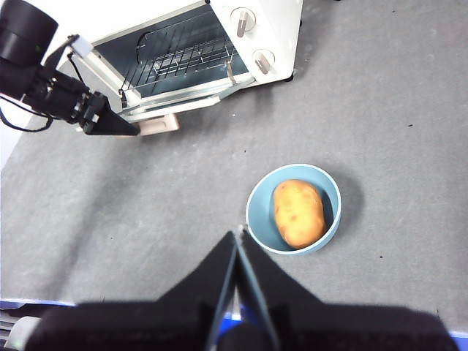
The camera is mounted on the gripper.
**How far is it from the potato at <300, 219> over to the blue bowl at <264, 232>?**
6.2 centimetres

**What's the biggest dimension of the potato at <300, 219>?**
8.3 centimetres

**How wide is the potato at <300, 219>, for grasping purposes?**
5.7 centimetres

